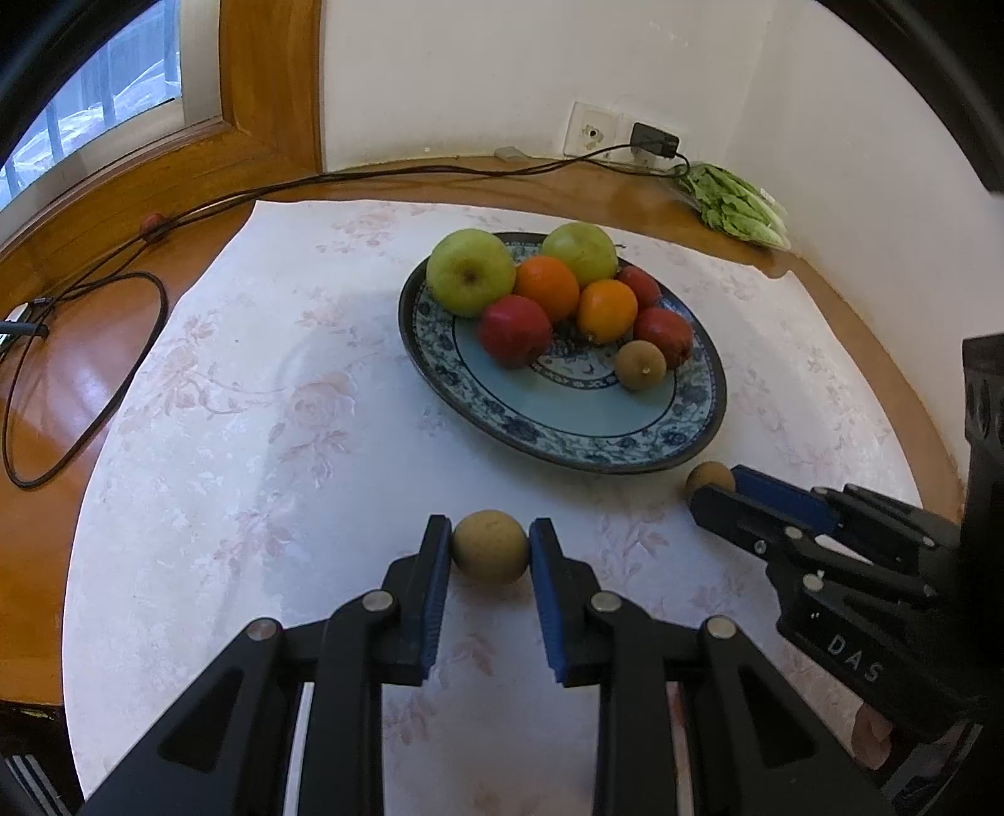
If the picture were flipped upside down, would the small brown fruit at [489, 539] be above the red apple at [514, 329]?
A. no
B. yes
B
Which side of the photo, top or bottom, should a crop start from so that the red apple disappears before the small brown fruit at [489, 539]?
A. bottom
B. top
B
